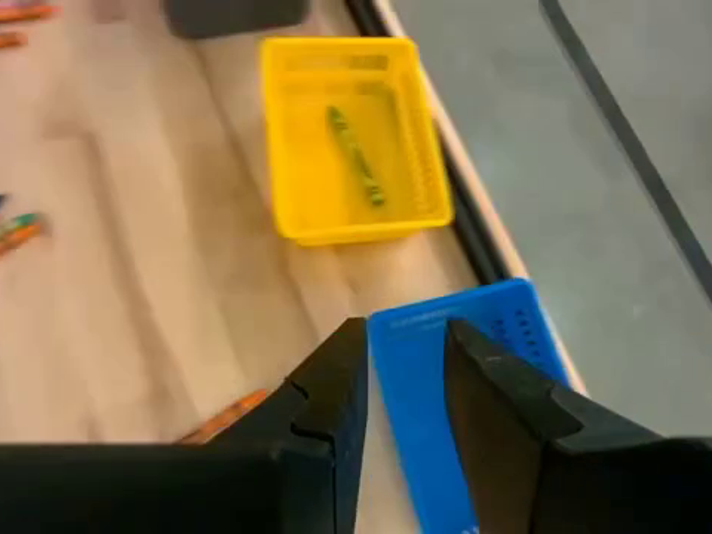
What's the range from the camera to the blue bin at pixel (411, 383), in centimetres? 33.1
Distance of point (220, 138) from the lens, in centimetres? 37.5
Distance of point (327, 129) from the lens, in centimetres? 38.6
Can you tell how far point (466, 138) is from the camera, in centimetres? 139.0
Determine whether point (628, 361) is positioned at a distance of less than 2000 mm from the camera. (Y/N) Y
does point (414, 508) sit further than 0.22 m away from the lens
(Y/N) Y
